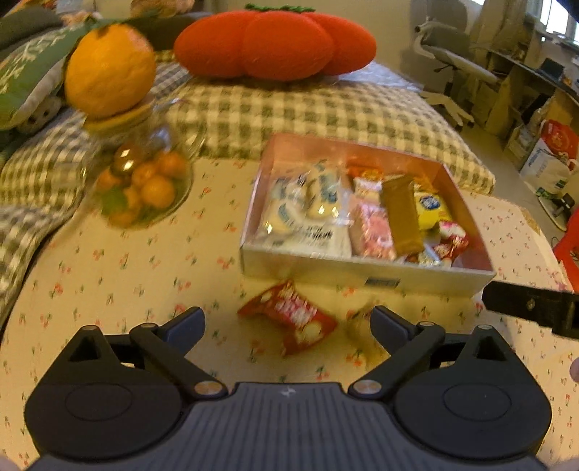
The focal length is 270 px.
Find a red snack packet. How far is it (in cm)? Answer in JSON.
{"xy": [290, 319], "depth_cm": 19.3}
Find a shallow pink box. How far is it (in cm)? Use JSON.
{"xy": [366, 270], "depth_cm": 21.6}
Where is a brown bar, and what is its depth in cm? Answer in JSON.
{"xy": [402, 214], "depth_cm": 26.8}
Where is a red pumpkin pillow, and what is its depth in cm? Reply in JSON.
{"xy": [275, 44], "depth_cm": 28.8}
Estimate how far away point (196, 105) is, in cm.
33.0
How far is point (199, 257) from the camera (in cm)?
25.7
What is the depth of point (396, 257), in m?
0.24
